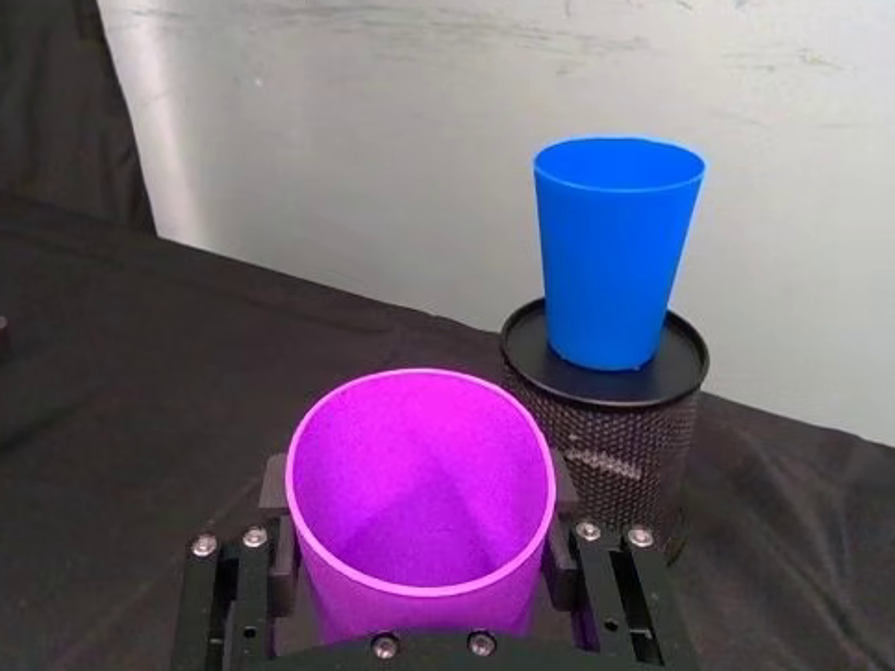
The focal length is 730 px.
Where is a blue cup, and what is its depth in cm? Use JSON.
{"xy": [616, 199], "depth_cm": 25.4}
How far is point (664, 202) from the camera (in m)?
0.254
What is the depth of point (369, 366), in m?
0.469
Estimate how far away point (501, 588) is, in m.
0.121
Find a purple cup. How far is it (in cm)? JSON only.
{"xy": [419, 471], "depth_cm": 16.9}
